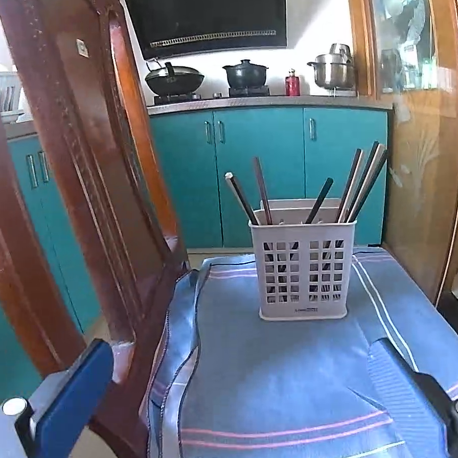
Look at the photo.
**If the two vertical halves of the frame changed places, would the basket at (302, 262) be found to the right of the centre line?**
no

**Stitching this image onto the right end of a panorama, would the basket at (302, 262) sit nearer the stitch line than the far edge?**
no

